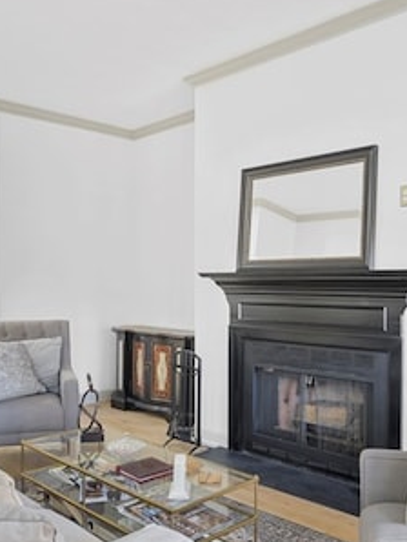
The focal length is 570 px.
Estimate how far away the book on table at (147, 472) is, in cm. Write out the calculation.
Edges: (120, 475), (170, 463)
True span ≈ 22.7 cm
Span in the image = √((170 - 120)² + (475 - 463)²) = 51 px
Depth = focal length · true span / span in the image = 570 · 22.7 / 51 = 253.7 cm
